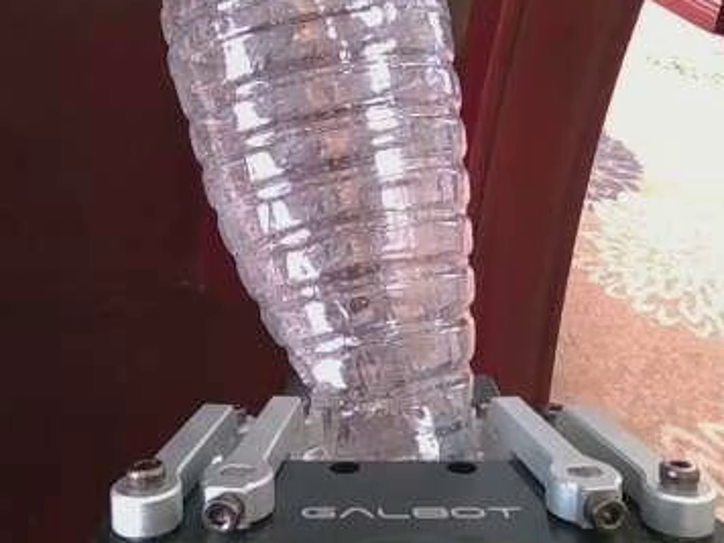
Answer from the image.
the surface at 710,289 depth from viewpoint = 105.7 centimeters.
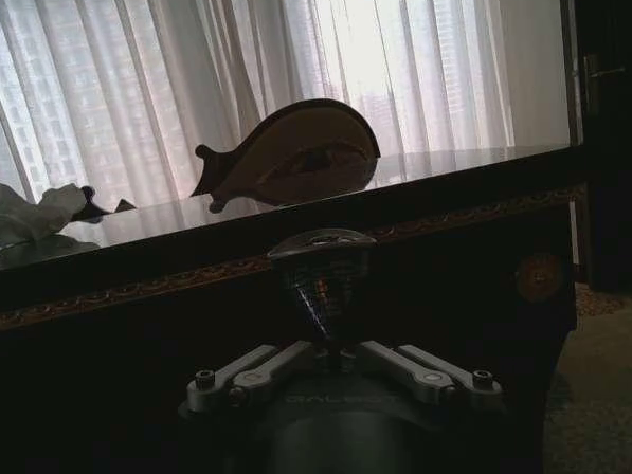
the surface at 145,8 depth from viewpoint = 223.1 centimeters.
